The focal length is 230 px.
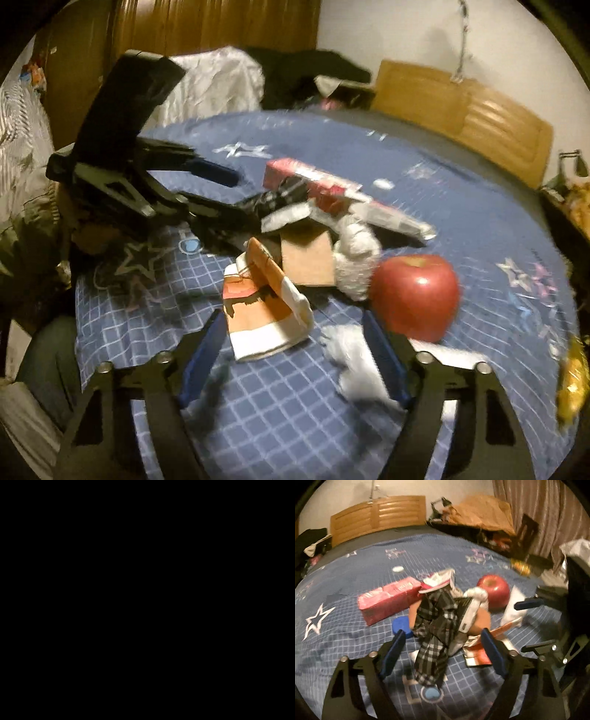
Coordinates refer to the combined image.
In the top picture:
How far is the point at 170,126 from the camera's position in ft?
2.300

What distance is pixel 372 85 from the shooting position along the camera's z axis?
57.93 inches

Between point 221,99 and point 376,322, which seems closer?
point 376,322

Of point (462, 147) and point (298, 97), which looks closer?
point (462, 147)

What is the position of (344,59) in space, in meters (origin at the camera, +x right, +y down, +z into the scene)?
(0.451, -1.715, 1.445)

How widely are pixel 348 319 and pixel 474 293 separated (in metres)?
0.156

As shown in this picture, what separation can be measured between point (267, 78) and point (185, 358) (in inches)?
72.09

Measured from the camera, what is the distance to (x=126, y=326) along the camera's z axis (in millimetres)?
136

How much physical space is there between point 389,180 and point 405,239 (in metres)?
0.217

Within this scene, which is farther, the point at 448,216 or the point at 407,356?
the point at 448,216

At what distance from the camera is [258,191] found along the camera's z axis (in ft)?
1.039

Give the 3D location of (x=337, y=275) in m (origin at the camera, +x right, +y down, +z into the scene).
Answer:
(0.033, 0.018, 0.168)

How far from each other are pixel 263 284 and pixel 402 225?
0.522 ft

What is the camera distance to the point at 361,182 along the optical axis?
0.391 meters

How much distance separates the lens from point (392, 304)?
0.462 feet

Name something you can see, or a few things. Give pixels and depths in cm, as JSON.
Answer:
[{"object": "apple", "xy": [415, 295], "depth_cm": 13.1}, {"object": "orange-and-white wrapper", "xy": [263, 314], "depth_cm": 15.6}]

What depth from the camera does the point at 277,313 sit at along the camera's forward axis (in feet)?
0.514

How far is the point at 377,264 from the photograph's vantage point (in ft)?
0.549
